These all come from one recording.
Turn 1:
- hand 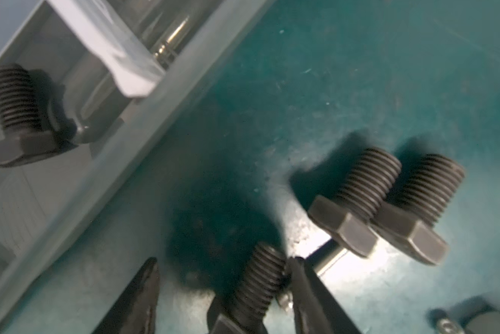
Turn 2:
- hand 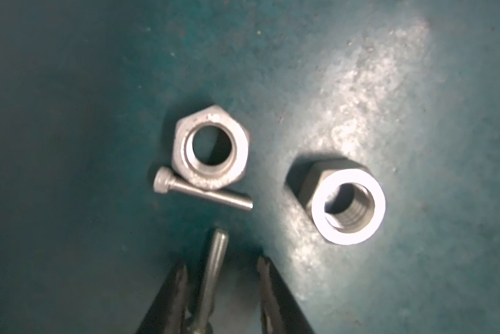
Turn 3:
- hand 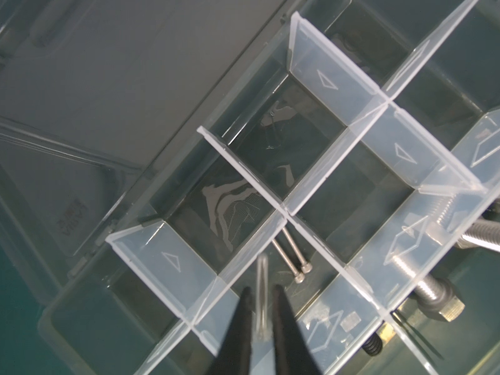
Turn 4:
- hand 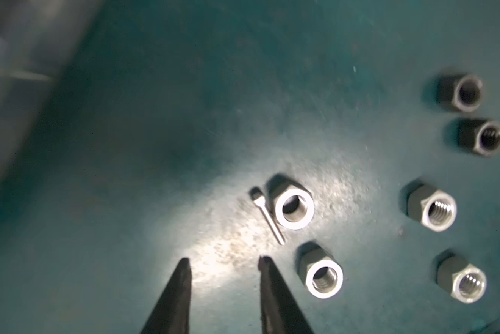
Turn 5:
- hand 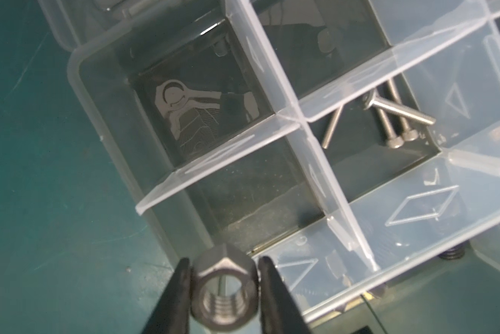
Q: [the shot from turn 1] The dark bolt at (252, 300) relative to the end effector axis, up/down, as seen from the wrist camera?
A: down 0.7 cm
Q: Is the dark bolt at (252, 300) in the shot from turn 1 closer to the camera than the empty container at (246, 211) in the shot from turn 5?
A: yes
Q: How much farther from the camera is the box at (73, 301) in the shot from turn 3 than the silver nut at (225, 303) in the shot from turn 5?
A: 5.3 cm
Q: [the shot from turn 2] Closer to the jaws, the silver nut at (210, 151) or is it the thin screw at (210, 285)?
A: the thin screw
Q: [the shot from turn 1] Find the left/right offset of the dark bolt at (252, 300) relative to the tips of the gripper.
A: right 1.2 cm
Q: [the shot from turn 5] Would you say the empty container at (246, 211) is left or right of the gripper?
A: right
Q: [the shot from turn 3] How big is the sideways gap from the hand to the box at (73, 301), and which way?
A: left 12.3 cm
